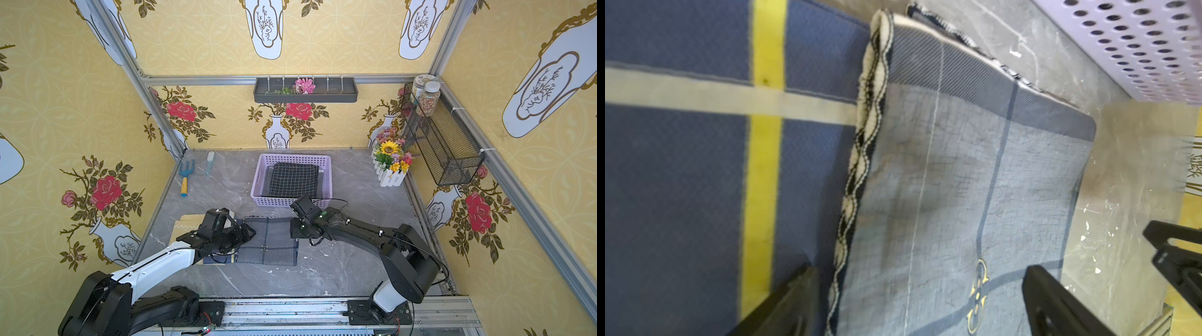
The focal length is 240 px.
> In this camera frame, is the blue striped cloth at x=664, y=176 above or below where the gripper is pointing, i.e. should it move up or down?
Head up to aim at the blue striped cloth at x=664, y=176.
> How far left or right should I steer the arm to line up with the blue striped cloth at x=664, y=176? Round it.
Probably 7 cm to the left.
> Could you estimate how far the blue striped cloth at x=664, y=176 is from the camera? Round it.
The blue striped cloth at x=664, y=176 sits about 7 cm away.
